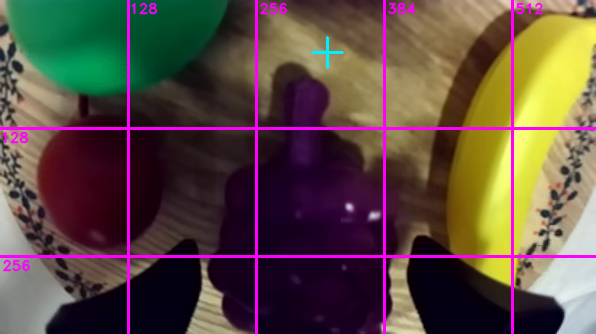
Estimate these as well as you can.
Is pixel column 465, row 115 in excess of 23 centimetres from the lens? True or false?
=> False
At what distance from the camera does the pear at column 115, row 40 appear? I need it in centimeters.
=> 6.7
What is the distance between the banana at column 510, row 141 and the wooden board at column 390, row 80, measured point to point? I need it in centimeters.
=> 5.2
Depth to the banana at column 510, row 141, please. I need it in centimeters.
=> 10.1
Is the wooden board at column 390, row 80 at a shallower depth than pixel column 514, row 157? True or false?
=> False
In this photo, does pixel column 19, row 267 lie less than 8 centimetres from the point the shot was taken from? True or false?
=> False
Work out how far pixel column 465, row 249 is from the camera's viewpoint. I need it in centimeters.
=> 12.6
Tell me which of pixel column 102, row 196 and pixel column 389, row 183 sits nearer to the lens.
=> pixel column 102, row 196
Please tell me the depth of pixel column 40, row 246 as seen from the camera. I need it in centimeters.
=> 14.8
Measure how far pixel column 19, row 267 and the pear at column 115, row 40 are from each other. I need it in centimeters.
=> 20.2
